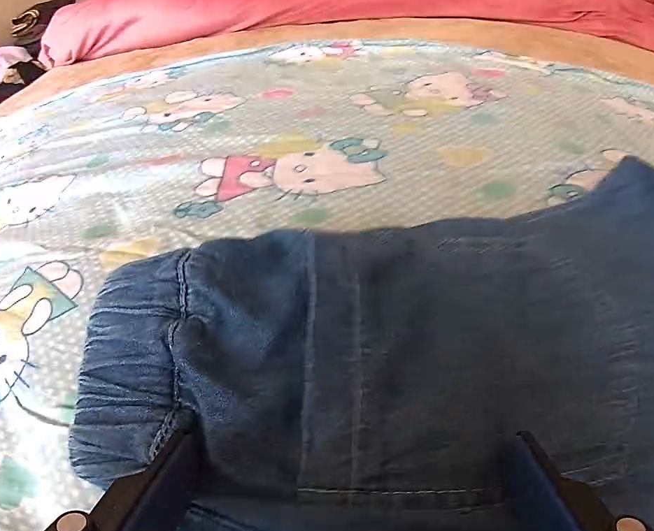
What's the range from the camera to the point at (638, 429)? Give it in cm. Format: JSON Answer: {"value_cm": 10.4}
how far away is the cartoon-cat bedsheet at pixel (279, 162) from the camera in this shot
Give it in cm. Format: JSON Answer: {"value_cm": 28.0}
